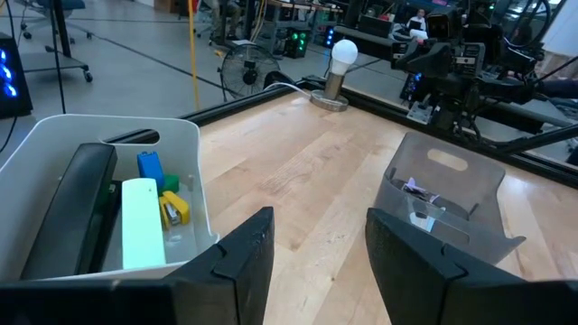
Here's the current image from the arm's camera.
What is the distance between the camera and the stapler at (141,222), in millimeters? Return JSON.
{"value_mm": 226}

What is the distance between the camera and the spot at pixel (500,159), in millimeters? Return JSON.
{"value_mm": 650}

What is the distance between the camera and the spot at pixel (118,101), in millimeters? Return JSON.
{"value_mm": 2389}

